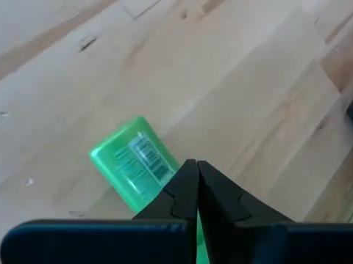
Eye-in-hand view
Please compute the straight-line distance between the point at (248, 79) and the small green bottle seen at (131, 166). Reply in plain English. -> Going straight from the point at (248, 79) to the small green bottle seen at (131, 166) covers 119 mm.
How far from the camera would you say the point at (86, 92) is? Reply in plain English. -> The point at (86, 92) sits 146 mm from the camera.
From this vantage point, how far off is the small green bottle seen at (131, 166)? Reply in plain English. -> From the viewpoint of this photo, the small green bottle seen at (131, 166) is 128 mm away.
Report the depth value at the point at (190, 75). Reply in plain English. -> Seen from the camera, the point at (190, 75) lies at a depth of 172 mm.
